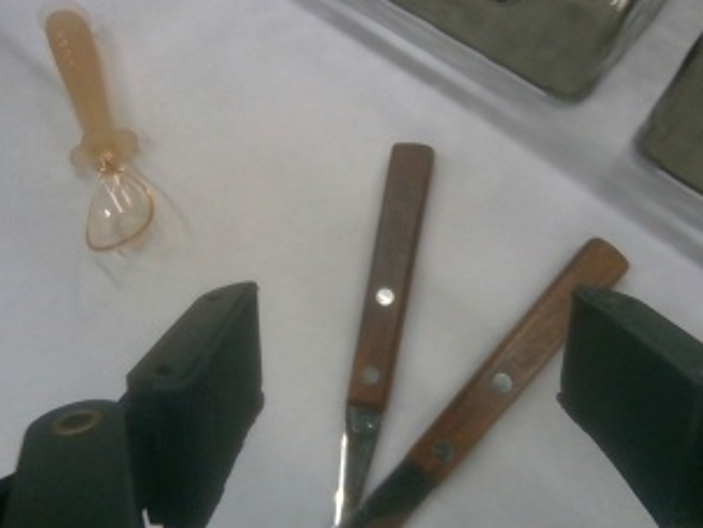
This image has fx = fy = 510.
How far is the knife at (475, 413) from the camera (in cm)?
14.7
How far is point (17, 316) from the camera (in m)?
0.192
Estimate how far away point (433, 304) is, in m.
0.179
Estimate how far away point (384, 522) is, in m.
0.152
